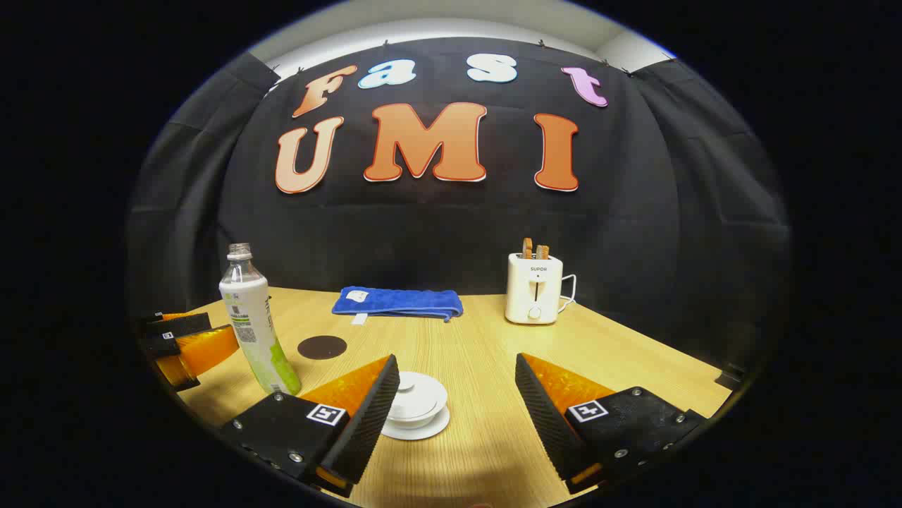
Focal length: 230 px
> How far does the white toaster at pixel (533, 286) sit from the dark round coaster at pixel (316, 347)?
487 millimetres
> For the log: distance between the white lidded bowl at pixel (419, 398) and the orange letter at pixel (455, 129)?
788 millimetres
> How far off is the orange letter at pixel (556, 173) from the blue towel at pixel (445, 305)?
626 millimetres
